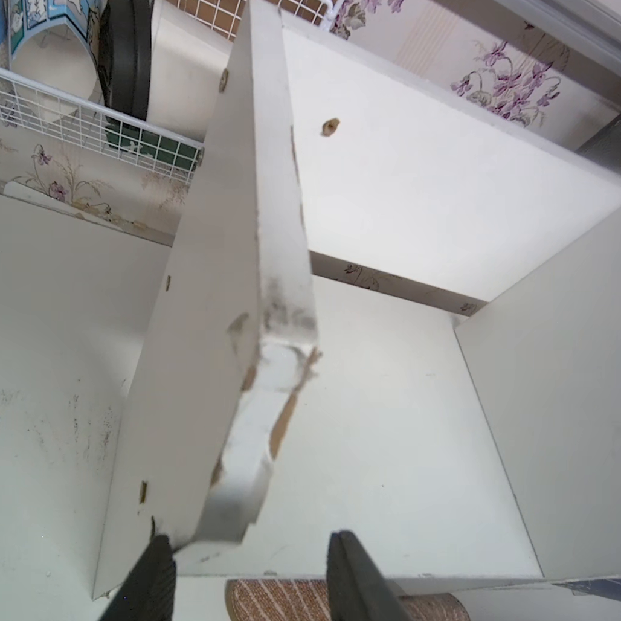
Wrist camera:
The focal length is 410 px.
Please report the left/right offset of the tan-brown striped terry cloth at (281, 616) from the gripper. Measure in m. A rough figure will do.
0.02 m right

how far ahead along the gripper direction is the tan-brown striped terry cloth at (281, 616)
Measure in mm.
~141 mm

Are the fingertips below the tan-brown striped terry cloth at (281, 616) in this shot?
no

